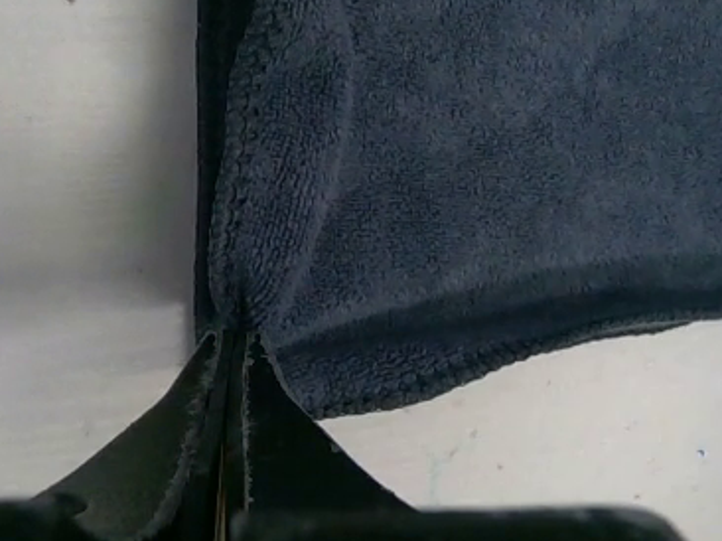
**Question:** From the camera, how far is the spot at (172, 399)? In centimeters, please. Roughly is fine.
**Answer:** 11 cm from the camera.

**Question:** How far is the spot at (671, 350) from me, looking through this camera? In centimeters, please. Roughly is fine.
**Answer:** I'd say 28 cm.

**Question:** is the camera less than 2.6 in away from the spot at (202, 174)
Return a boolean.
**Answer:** false

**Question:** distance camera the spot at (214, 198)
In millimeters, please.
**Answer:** It's roughly 152 mm from the lens.

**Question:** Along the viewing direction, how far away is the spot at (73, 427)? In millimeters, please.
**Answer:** Roughly 184 mm.

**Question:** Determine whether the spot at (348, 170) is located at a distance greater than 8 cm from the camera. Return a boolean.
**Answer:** true

